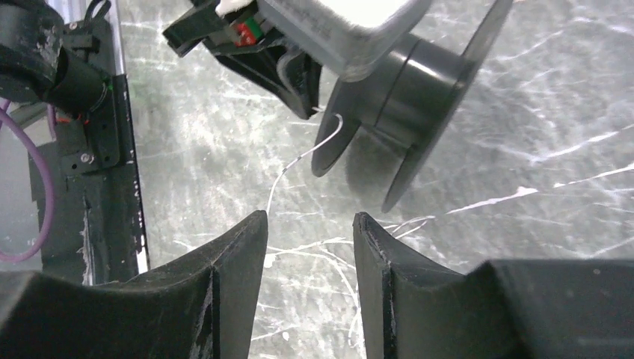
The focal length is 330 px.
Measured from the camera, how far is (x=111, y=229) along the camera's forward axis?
367 mm

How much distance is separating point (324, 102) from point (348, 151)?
0.065 metres

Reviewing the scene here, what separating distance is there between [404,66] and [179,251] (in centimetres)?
30.0

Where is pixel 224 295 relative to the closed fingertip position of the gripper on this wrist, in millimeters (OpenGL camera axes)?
(-20, -12, 65)

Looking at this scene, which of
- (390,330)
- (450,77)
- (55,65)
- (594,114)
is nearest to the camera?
(390,330)

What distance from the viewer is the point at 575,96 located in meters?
0.363

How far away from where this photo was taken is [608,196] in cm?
34.2

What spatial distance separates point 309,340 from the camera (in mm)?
335

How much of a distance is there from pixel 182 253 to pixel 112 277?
8.2cm

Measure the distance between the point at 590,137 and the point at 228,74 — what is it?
420 millimetres

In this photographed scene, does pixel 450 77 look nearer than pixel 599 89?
Yes

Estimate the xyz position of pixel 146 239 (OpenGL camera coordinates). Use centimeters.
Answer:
(-20.0, -7.0, -36.6)

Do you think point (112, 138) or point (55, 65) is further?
point (112, 138)

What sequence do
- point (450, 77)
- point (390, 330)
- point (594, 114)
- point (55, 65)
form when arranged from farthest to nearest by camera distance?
point (594, 114) > point (55, 65) > point (450, 77) > point (390, 330)

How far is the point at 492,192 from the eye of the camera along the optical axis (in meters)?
0.350

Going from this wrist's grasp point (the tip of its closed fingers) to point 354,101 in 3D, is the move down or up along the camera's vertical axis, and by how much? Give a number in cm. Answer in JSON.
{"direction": "up", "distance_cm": 7.9}

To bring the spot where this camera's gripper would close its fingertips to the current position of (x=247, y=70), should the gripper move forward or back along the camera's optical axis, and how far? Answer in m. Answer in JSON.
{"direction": "forward", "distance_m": 0.066}

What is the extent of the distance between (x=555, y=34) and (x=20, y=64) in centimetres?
54.5

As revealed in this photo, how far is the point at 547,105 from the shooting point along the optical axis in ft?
1.192

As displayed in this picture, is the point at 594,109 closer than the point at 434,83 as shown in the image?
No

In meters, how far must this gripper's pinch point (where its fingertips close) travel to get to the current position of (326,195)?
0.212

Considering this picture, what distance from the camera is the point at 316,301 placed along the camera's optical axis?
0.342 meters

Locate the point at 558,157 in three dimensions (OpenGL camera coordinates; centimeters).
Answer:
(25.8, 2.3, -35.2)

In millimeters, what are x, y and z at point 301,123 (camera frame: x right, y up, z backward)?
(-25, 64, -378)

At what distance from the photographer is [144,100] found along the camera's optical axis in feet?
1.298

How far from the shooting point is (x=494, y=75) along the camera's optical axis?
0.373 meters

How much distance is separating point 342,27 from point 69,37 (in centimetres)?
46.7
